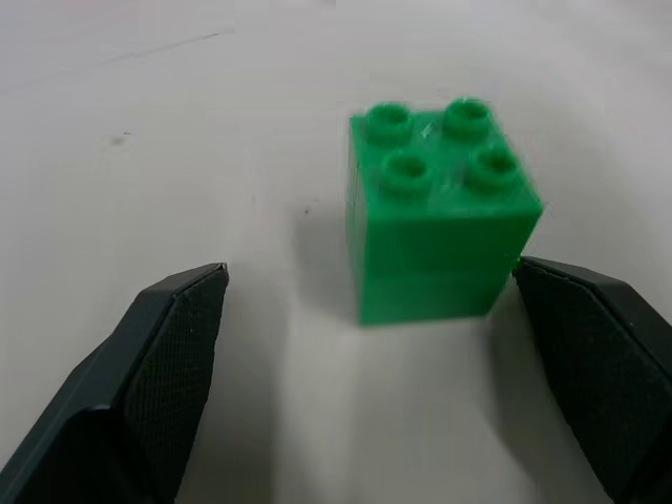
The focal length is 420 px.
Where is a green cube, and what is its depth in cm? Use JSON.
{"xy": [444, 209], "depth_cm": 7.1}
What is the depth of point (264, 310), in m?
0.097
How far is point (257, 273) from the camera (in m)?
0.104
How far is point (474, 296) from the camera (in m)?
0.089
